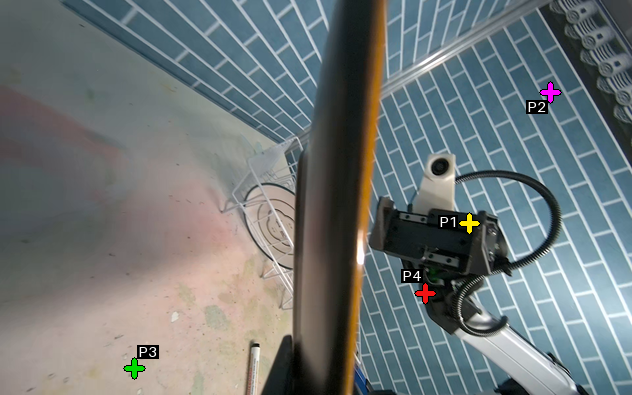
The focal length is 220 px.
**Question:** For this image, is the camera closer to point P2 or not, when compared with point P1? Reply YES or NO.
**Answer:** NO

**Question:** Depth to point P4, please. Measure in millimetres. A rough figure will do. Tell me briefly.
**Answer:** Maybe 334mm.

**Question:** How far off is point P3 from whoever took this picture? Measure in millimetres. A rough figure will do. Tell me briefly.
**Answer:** I'd estimate 227mm.

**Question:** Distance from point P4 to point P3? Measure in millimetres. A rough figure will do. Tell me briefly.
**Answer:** It's about 375mm.

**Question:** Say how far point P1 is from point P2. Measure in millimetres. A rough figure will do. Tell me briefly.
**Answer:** About 682mm, straight-line.

